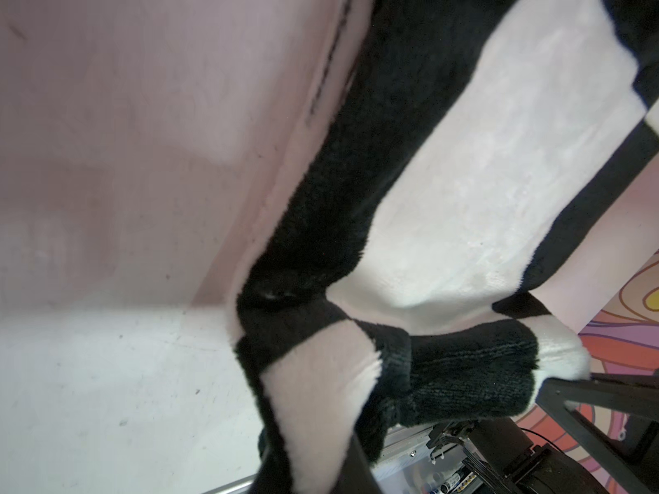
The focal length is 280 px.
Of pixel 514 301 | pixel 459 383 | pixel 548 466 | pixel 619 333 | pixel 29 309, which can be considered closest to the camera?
pixel 29 309

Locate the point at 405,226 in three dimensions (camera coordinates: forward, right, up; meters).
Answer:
(0.104, 0.028, 0.007)

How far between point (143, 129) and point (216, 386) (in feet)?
0.342

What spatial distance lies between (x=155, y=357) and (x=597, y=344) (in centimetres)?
75.3

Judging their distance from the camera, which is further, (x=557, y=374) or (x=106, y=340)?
(x=557, y=374)

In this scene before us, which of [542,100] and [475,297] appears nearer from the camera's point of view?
[542,100]

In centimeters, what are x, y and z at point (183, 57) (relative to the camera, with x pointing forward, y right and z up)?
(5.9, -3.3, 3.9)

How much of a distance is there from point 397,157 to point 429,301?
89 mm

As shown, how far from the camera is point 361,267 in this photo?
10.4 centimetres

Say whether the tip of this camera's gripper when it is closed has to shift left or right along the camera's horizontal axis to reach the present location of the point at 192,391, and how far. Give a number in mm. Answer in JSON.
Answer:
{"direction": "left", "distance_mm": 53}

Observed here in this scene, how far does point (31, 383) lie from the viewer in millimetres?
79

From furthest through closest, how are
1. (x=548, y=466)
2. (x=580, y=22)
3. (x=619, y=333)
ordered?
(x=619, y=333), (x=548, y=466), (x=580, y=22)

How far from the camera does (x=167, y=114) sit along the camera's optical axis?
6.3 cm

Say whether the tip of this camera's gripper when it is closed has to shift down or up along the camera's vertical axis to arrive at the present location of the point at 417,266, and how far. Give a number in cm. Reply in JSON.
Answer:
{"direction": "up", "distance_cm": 4.2}

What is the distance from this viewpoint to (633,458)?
0.582ft

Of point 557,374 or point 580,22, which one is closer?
point 580,22

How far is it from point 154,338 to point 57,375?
2.8 cm

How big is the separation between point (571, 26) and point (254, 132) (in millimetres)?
100

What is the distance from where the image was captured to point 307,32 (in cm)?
6.8

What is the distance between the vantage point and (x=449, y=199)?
0.107 m

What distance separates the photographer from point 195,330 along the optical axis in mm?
100

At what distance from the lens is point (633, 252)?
1.255ft

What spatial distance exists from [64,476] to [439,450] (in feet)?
1.598

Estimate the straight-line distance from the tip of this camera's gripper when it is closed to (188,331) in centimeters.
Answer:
5.0

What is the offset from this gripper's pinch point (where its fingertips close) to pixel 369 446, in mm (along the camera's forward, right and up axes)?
(0, 20, -14)

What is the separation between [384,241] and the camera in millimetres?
103

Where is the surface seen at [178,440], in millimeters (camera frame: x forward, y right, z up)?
(129, -73, -87)
